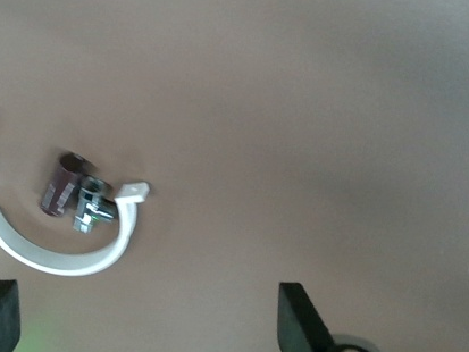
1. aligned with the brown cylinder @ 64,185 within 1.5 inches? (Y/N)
N
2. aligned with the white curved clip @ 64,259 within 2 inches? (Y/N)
N
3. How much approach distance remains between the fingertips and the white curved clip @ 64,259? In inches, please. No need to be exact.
Depth-wise, along the approach, the white curved clip @ 64,259 lies in front of the fingers by 12 inches.
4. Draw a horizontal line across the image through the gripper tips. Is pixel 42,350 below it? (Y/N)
Y.
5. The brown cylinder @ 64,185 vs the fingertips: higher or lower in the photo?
In the photo, the brown cylinder @ 64,185 appears higher than the fingertips.
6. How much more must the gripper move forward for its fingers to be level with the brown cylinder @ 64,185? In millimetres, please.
Along the gripper's pointing direction, the brown cylinder @ 64,185 lies ahead of the fingertips by 251 millimetres.
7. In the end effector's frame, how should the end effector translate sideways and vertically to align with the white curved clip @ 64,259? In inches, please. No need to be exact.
To line the gripper up with the white curved clip @ 64,259 in its own frame, it should move 4 inches to the left and 4 inches down.
